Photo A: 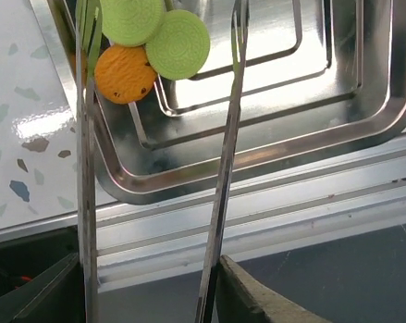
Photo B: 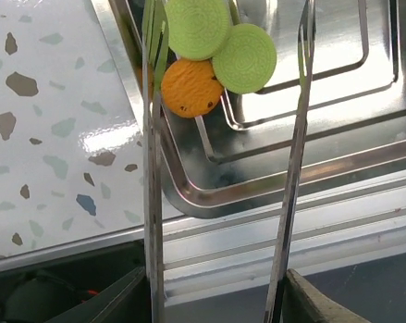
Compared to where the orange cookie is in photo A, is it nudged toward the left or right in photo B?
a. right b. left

a.

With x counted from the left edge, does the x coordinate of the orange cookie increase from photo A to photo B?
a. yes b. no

a.

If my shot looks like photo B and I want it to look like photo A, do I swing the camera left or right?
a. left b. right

b.

